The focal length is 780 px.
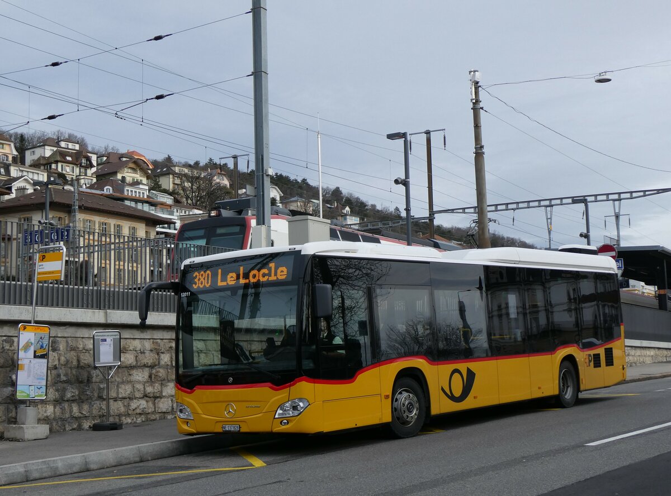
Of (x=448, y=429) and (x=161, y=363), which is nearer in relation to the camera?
(x=448, y=429)

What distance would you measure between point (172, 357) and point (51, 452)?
510cm

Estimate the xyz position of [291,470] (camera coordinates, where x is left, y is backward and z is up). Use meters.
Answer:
(0.50, -8.73, -2.48)

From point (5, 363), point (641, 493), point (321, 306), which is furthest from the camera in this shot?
point (5, 363)

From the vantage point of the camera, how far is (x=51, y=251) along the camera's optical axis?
12.2 m

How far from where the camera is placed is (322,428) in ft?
32.2

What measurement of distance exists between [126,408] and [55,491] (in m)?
6.19

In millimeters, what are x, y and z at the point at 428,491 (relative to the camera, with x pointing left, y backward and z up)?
(-827, -6949, -2167)

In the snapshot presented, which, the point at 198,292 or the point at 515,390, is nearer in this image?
the point at 198,292

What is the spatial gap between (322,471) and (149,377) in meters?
7.08

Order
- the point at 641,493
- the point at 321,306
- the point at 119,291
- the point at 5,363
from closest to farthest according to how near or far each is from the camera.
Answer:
the point at 641,493 → the point at 321,306 → the point at 5,363 → the point at 119,291

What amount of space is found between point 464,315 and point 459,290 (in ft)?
1.36

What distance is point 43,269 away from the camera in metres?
12.3

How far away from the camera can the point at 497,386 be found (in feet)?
42.7

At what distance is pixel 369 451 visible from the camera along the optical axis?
10.1 meters

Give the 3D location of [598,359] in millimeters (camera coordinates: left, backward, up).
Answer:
(-5409, -16094, -2305)

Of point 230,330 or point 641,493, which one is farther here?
point 230,330

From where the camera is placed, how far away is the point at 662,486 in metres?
6.91

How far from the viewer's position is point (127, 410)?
1414cm

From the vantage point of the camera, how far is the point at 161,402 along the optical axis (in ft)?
48.8

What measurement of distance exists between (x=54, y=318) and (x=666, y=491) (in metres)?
9.87

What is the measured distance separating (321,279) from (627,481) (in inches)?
178

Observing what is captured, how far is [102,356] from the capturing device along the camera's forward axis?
1285 centimetres
